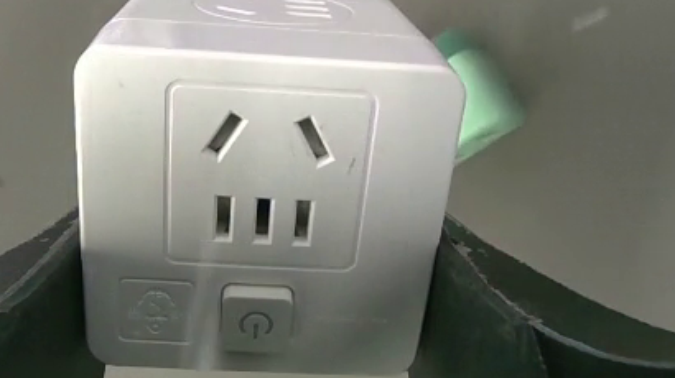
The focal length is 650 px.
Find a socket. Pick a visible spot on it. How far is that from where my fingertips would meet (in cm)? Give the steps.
Where the fingertips would meet: at (260, 201), depth ~ 14.9 cm
Socket: at (269, 191), depth ~ 9.8 cm
Forward = object depth - fingertip depth = 9.8 - 14.9 = -5.1 cm
Right of the fingertips ~ 0.3 cm
Down from the fingertips ~ -0.8 cm
Distance = sqrt(forward**2 + right**2 + down**2) = sqrt((-5.1)**2 + 0.3**2 + (-0.8)**2) = 5.2 cm
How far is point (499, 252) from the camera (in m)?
0.104
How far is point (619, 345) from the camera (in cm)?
6.5
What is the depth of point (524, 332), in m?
0.073
